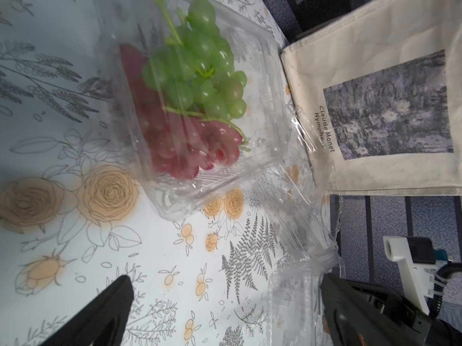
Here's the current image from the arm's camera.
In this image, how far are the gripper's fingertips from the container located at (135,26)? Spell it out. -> One hundred ninety-three millimetres.
